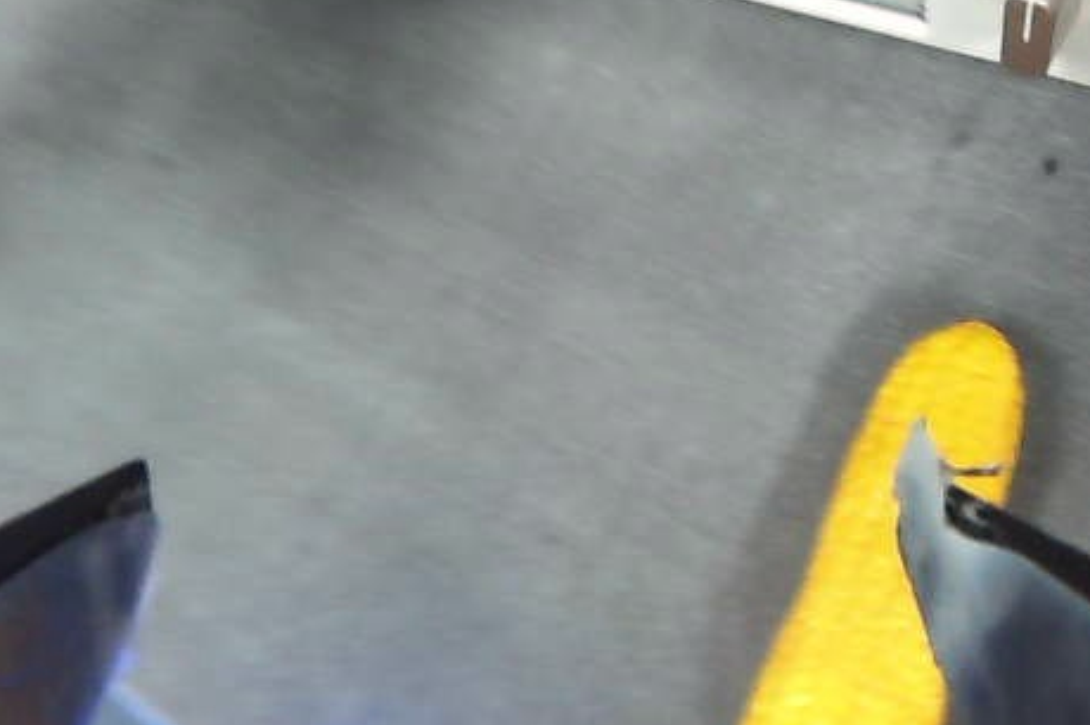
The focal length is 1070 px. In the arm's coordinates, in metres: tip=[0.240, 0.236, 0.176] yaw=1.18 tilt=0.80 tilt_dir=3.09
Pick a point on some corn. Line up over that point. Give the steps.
Corn: at (875, 621)
Spot straight below the gripper: (735, 608)
Offset right in the picture ≈ 0.036 m
Offset up in the picture ≈ -0.005 m
Picture right, in the arm's axes = (cos(yaw), sin(yaw)) = (cos(1.18), sin(1.18)) = (0.381, 0.925)
Picture up, in the arm's axes = (-sin(yaw), cos(yaw)) = (-0.925, 0.381)
Move = offset right × picture right + offset up × picture up = 0.036 × (0.381, 0.925) + (-0.005) × (-0.925, 0.381) = (0.018, 0.031) m
Goal = tip + move = (0.240, 0.236) + (0.018, 0.031) = (0.258, 0.267) m
Distance to move = √(0.018² + 0.031²) = 0.036 m
Lined up already (within 0.02 m)? 0.036 ≥ 0.02, so no
